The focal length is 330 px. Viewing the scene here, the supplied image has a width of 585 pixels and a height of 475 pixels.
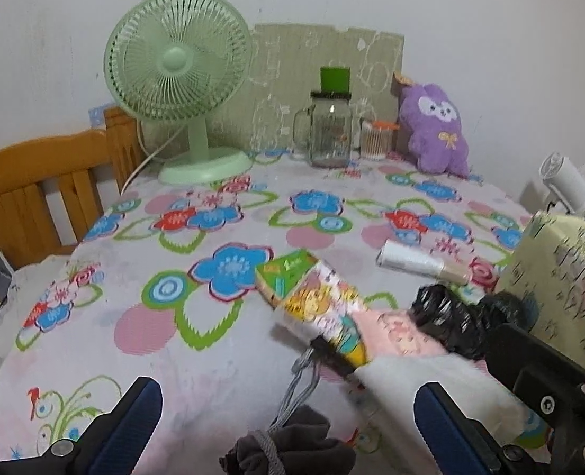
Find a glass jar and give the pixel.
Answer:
[331, 129]

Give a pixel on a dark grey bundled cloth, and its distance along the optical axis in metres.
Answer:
(291, 465), 0.122 metres

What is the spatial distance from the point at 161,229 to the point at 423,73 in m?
0.645

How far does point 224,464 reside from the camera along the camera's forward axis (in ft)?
0.426

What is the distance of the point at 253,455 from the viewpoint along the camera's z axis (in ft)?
0.405

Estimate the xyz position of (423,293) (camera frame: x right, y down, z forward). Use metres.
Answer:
(0.092, 0.037, 0.214)

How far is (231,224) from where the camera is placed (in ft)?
1.317

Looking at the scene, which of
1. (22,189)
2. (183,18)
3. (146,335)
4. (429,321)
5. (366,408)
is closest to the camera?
(366,408)

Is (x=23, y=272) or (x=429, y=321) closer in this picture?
(x=429, y=321)

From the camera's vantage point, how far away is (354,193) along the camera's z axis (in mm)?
488

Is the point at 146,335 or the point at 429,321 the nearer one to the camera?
the point at 429,321

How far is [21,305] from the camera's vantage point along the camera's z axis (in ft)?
1.249

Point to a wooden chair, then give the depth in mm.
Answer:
(13, 195), 614 mm

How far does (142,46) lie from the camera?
372 mm

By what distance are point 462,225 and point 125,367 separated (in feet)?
1.414

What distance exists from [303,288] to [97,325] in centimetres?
18.8

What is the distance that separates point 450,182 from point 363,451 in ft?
1.765

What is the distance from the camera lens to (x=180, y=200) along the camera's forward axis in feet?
1.557

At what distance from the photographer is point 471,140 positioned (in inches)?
28.71

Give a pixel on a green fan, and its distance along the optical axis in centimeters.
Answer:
[180, 79], 40.7 centimeters

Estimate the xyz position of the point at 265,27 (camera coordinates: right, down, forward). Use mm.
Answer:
(-52, -442, 574)
